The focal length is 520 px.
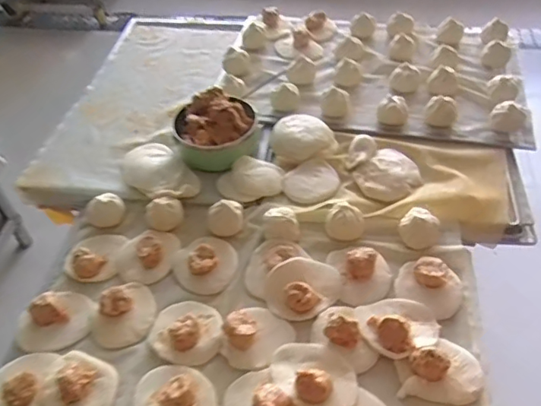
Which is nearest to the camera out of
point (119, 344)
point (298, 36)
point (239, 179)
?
point (119, 344)

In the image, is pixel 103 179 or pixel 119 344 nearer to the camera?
pixel 119 344

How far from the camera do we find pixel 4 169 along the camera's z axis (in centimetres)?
170.7

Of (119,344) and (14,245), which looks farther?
(14,245)

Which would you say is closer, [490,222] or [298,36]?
[490,222]

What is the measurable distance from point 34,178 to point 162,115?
25.7 cm

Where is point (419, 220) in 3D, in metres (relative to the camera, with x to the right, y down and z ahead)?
(0.209, 0.024, 0.729)

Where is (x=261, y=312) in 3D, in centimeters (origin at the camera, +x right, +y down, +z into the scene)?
(-1.3, 14.5, 69.4)

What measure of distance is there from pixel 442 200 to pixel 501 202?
0.097m

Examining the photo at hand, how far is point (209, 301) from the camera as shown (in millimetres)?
722

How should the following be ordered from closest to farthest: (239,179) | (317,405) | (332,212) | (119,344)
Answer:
1. (317,405)
2. (119,344)
3. (332,212)
4. (239,179)

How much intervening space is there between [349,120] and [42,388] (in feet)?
2.155

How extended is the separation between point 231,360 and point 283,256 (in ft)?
0.520

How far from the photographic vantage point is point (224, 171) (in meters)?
0.886

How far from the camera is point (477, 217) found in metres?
0.779

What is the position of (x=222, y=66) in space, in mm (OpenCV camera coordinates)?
(-100, -283, 1082)

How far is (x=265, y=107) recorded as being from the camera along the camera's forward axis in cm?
102.5

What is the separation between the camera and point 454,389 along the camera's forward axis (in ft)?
1.971

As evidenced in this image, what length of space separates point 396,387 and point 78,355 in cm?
39.4

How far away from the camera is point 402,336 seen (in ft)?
2.066

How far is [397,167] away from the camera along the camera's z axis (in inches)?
33.04

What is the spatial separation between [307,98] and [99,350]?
0.582 metres

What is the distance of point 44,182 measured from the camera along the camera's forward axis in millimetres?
873
